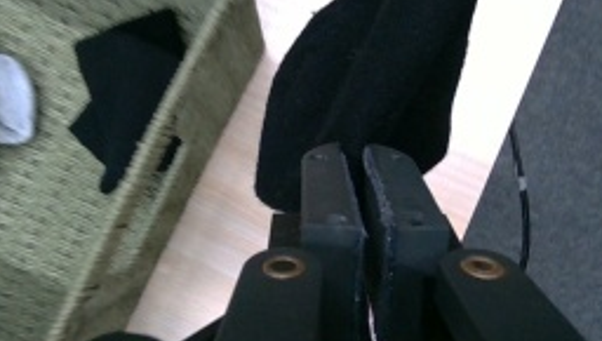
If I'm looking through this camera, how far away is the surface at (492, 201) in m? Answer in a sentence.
In this image, the depth of the surface at (492, 201) is roughly 0.989 meters.
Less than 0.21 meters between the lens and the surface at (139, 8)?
no
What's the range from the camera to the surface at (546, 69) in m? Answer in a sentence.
The estimated depth of the surface at (546, 69) from the camera is 0.999 meters.
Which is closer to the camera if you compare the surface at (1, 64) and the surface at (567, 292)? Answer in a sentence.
Of the surface at (567, 292) and the surface at (1, 64), the one nearer the lens is the surface at (1, 64).
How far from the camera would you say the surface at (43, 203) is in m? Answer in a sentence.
In this image, the depth of the surface at (43, 203) is roughly 0.352 meters.
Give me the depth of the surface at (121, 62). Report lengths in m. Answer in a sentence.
Relative to the camera, the surface at (121, 62) sits at a depth of 0.336 meters.
